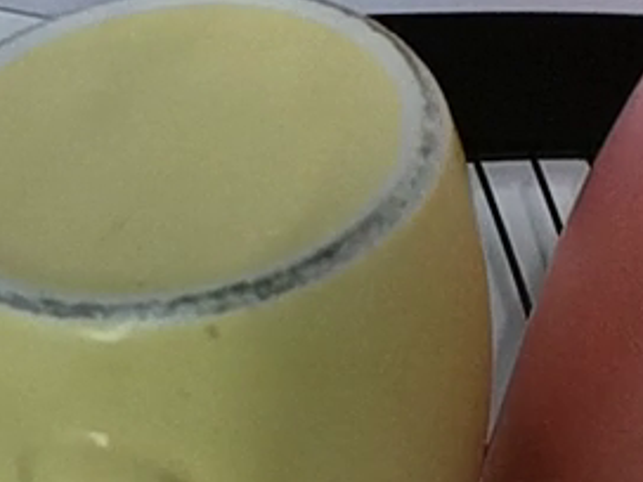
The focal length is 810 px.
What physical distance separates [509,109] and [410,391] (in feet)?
0.564

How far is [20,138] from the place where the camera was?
2.94 inches

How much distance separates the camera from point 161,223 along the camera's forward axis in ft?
0.214

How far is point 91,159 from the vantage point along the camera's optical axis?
0.072 metres

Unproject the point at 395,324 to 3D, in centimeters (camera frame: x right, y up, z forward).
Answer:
(0.6, -0.7, 6.7)

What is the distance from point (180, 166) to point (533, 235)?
0.565 feet

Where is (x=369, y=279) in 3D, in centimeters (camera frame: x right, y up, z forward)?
(0.4, -0.3, 6.3)

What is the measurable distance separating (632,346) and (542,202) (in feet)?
0.460

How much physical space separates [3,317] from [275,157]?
0.027 metres

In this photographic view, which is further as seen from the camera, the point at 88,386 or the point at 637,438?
the point at 637,438

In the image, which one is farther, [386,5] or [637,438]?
[386,5]

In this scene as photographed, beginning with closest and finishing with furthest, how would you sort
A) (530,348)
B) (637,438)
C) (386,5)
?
(637,438), (530,348), (386,5)

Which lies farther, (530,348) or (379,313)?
(530,348)

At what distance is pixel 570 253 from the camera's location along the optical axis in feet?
0.388

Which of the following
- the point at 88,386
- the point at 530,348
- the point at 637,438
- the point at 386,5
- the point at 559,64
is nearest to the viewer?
the point at 88,386

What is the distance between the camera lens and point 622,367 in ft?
0.334

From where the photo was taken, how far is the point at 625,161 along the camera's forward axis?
10.4 centimetres

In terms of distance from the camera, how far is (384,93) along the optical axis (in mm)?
77

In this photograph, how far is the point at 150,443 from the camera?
6.1 cm

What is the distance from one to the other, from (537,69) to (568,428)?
0.130m

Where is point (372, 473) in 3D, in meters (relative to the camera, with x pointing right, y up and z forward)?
(0.005, -0.021, 0.071)

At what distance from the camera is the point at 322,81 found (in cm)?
7.9
